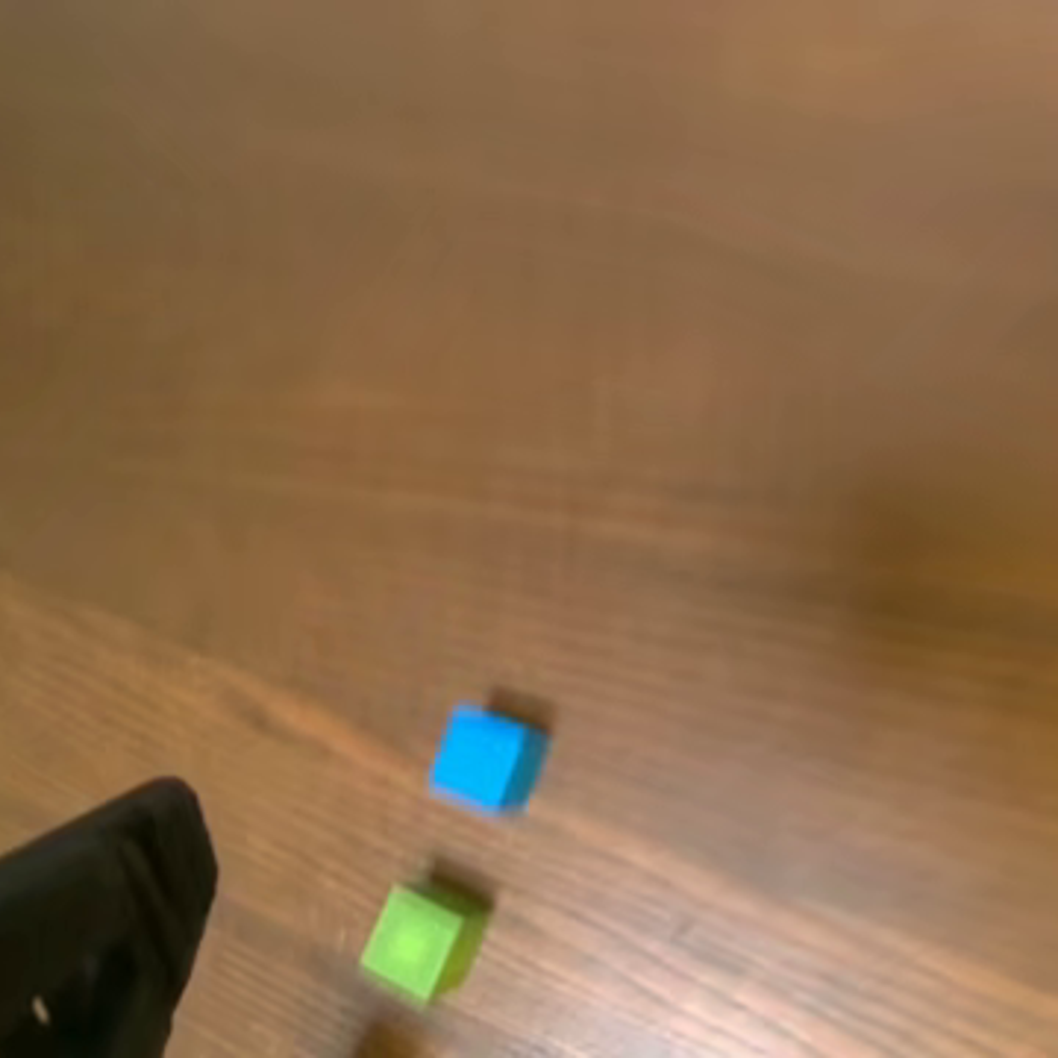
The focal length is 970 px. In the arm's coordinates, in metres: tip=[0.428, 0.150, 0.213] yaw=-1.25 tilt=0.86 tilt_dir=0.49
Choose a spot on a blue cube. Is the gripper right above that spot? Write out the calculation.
Blue cube: at (486, 762)
Going straight down, the gripper lands at: (797, 871)
Error right in the picture ≈ -0.099 m
Error up in the picture ≈ 0.032 m
Picture right, in the arm's axes = (cos(yaw), sin(yaw)) = (cos(-1.25), sin(-1.25)) = (0.315, -0.949)
Picture up, in the arm's axes = (-sin(yaw), cos(yaw)) = (0.949, 0.315)
Move = error right * picture right + error up * picture up = -0.099 * (0.315, -0.949) + 0.032 * (0.949, 0.315) = (-0.001, 0.104) m
Goal = tip + move = (0.428, 0.150) + (-0.001, 0.104) = (0.427, 0.254) m
Distance to move = sqrt((-0.001)^2 + 0.104^2) = 0.104 m
Lined up (within 0.02 m)? 0.104 >= 0.02, so no
